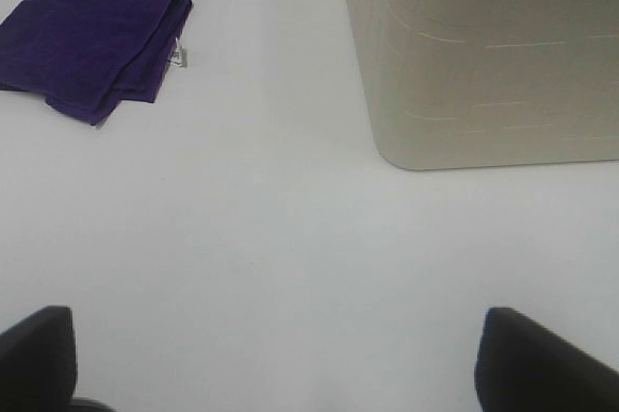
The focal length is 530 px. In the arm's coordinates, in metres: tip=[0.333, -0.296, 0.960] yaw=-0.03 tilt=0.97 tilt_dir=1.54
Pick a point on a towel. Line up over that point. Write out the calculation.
Towel: pixel (87, 42)
Where the gripper would land: below the image
Error right in the image ≈ -0.161 m
Error up in the image ≈ 0.350 m
Image right, in the arm's axes = (cos(yaw), sin(yaw)) = (cos(-0.03), sin(-0.03)) = (1.000, -0.030)
Image up, in the arm's axes = (-sin(yaw), cos(yaw)) = (0.030, 1.000)
Move = error right × image right + error up × image up = -0.161 × (1.000, -0.030) + 0.350 × (0.030, 1.000) = (-0.150, 0.355) m
New position = tip + move = (0.333, -0.296) + (-0.150, 0.355) = (0.183, 0.059) m
Length of the move = √((-0.150)² + 0.355²) = 0.385 m
Already lined up (within 0.02 m)? 0.385 ≥ 0.02, so no
